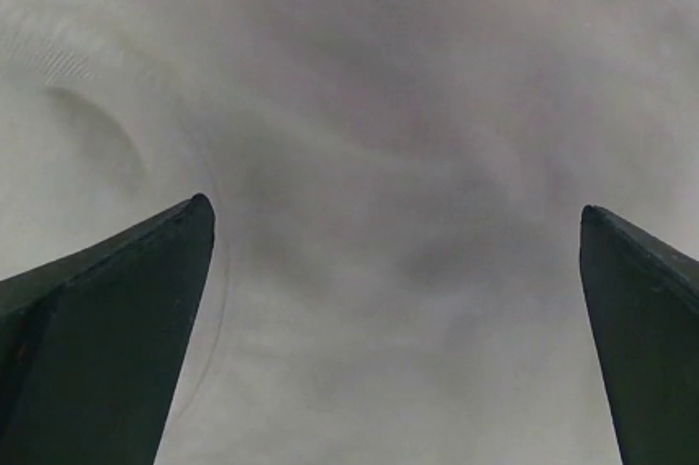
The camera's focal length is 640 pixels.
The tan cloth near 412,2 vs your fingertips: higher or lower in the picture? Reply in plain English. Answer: The tan cloth near 412,2 is higher in the picture.
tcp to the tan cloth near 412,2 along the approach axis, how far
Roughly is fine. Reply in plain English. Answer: The gripper's remaining advance to be level with the tan cloth near 412,2 is 6 centimetres.
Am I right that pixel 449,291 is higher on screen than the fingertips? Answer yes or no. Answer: No.
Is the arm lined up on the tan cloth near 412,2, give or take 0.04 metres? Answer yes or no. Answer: Yes
